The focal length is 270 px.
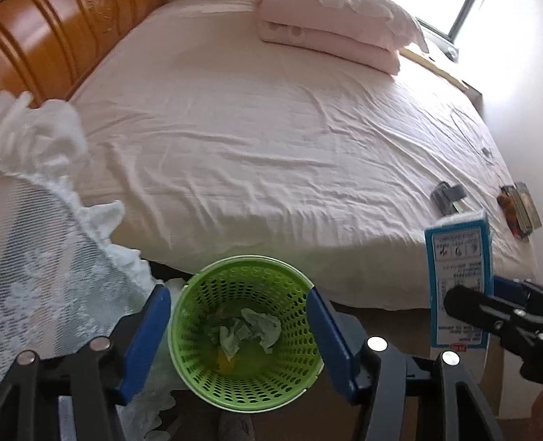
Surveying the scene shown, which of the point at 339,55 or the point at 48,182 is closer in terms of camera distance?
the point at 48,182

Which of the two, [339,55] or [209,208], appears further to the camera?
[339,55]

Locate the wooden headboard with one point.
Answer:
[25,31]

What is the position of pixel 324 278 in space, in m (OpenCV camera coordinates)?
(0.119, 0.128, 0.579)

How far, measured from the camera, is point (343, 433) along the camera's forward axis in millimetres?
767

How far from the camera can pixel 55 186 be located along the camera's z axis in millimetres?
175

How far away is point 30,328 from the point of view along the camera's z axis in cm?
12.7

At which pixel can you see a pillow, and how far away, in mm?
(328,27), 833 mm

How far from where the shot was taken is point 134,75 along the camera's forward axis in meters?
0.69

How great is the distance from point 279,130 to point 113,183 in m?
0.42

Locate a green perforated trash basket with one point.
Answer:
[199,362]

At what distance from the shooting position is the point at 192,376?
1.185 feet

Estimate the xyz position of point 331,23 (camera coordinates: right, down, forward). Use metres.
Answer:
(0.261, -0.756, 0.815)

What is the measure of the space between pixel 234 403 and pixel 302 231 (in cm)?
34.4

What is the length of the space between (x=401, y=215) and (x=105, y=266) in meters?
0.61

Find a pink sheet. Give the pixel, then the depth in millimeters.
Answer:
(263, 140), 638 millimeters

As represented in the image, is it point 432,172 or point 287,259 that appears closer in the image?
point 287,259

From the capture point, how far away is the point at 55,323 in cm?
15.9

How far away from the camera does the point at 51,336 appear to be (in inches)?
5.92

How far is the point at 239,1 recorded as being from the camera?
1.16m

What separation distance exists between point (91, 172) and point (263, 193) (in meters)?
0.39
